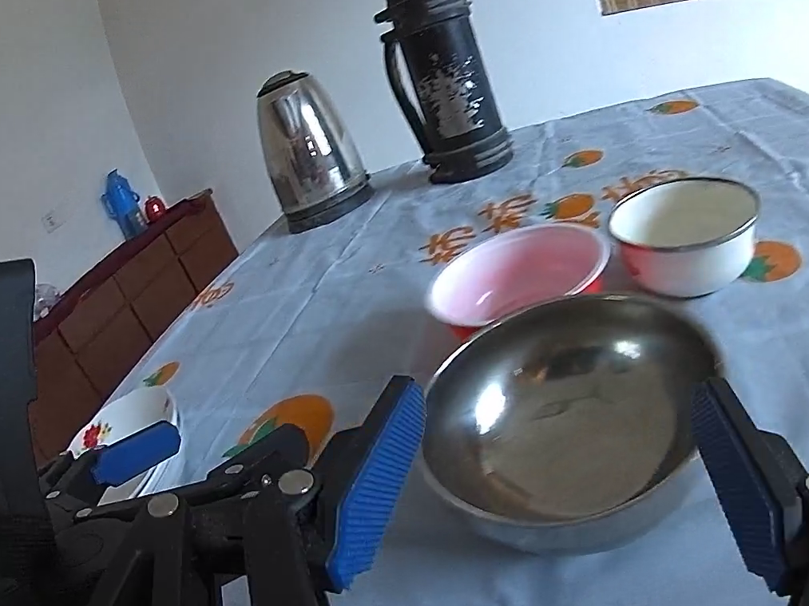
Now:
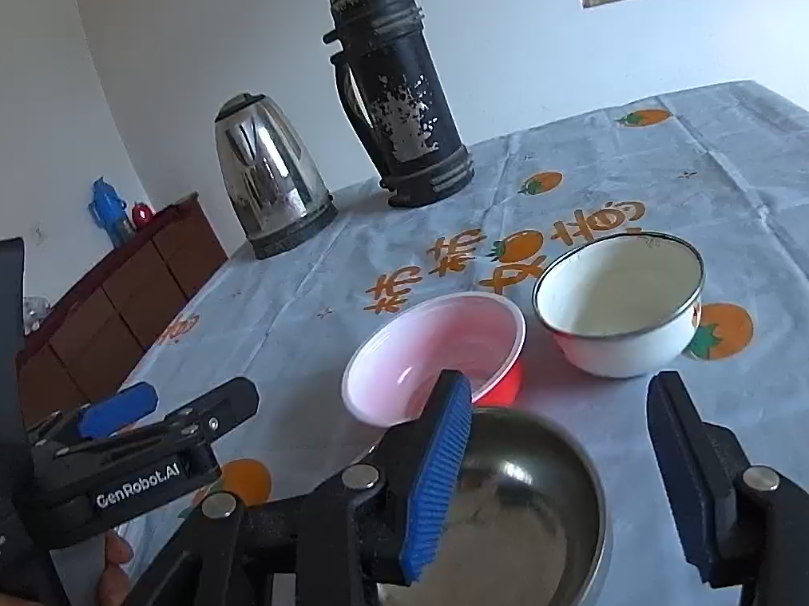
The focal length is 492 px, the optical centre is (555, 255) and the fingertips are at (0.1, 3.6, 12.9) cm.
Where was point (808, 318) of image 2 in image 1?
out of view
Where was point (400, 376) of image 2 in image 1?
[480, 298]
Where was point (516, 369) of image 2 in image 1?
[599, 281]
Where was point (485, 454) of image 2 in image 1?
[595, 337]
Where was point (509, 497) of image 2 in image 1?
[620, 375]
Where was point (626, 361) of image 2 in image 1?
[695, 277]
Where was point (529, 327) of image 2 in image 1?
[610, 245]
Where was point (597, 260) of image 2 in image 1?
[661, 198]
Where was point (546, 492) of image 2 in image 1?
[657, 363]
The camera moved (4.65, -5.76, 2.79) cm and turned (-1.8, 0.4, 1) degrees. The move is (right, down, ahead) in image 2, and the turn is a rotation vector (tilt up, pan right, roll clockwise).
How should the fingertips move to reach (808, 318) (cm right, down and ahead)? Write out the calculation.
In image 1: out of view, so can't triangulate
Depth ≈ 28.3 cm
Right of the camera ≈ 16.2 cm
Down from the camera ≈ 4.0 cm
From the fingertips = (right, down, depth) - fingertips = (16.2, 4.0, 28.3) - (0.1, 3.6, 12.9) = (16.1, 0.4, 15.4) cm
Between the fingers? no
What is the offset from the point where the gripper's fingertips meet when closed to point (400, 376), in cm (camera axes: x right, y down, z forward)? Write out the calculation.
In image 1: (480, 298)
Lens distortion: small
With the camera's turn undone = (480, 298) rotated by (1.8, -0.4, -1) degrees = (477, 284)
Disparity in y = 284 - 376 = -92 px
Pixels from centre = 284 - 255 = 29 px
Depth = (focal length · move down - pixels from centre · move ahead) / disparity = (492 · (-5.76) - 29 · 2.79) / (-92) = (-2833.92 - 80.91) / (-92) = -2914.83 / (-92) = 31.7 cm
Right of the camera ≈ -10.5 cm
Down from the camera ≈ 8.2 cm
From the fingertips = (right, down, depth) - fingertips = (-10.5, 8.2, 31.7) - (0.1, 3.6, 12.9) = (-10.6, 4.6, 18.8) cm
Between the fingers? no
